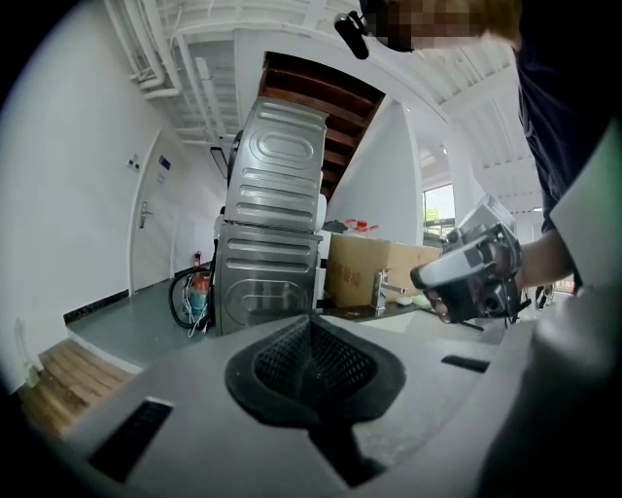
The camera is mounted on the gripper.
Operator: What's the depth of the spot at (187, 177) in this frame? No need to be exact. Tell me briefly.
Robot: About 7 feet.
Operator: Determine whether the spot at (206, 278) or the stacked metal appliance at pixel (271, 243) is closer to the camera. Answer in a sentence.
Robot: The stacked metal appliance at pixel (271, 243) is the nearer one.
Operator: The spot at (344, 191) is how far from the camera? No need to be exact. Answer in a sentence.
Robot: The camera is 7 feet from the spot at (344, 191).
